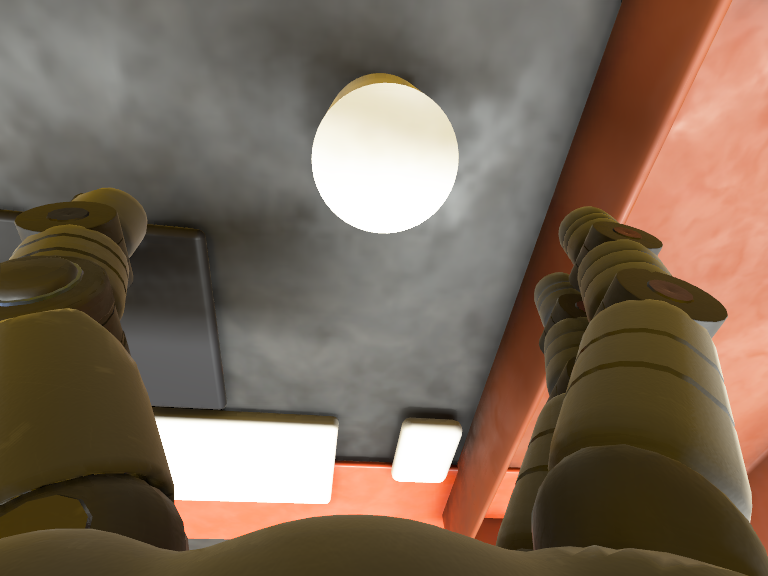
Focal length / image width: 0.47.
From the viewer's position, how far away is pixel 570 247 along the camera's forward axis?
0.460ft

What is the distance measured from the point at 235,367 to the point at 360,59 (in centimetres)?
35.0

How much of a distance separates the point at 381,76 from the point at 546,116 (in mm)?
149

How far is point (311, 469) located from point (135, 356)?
0.880 feet

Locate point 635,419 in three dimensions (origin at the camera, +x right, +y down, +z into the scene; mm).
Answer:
(35, 18, 53)

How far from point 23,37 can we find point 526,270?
0.451 meters

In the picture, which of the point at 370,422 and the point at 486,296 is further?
the point at 370,422

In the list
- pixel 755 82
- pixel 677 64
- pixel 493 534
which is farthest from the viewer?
pixel 493 534

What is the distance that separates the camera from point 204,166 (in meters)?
0.325

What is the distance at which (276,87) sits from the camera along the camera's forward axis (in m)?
0.296

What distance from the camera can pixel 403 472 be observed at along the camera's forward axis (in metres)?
0.517

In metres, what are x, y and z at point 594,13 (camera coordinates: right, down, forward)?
(0.155, -0.202, 0.279)

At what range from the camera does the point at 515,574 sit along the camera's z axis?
0.033 m

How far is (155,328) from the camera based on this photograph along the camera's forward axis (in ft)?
1.296

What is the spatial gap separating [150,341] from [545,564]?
1.487ft

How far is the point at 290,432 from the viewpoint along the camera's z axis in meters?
0.479

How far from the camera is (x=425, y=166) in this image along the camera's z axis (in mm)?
234

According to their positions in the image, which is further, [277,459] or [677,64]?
[277,459]

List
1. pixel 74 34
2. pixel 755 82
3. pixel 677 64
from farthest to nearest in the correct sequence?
pixel 755 82, pixel 74 34, pixel 677 64

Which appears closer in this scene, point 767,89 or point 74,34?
point 74,34

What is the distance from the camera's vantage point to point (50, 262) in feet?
0.271

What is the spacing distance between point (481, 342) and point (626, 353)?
1.271ft

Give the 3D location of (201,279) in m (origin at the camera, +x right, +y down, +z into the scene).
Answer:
(-0.177, -0.008, 0.367)
